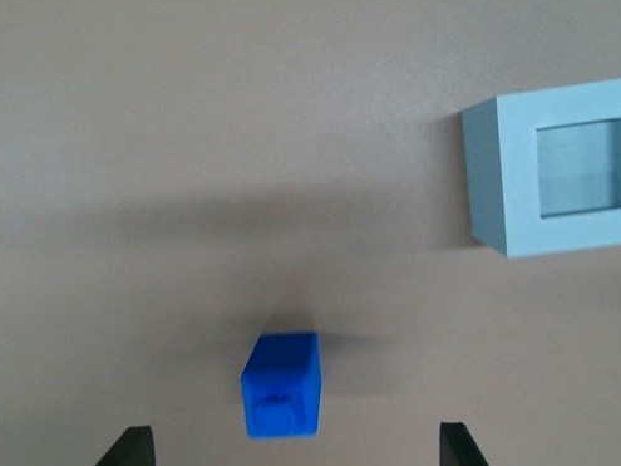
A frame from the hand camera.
Is pixel (481, 435) nearer than 26 centimetres to the camera or not? (Y/N)
=> N
What is the distance between pixel (481, 435) and pixel (37, 231), measured point to point, in cm? A rough figure will do.
=> 38
Depth of pixel (193, 259) from the viewer, in cm? A rough figure will do.
=> 36
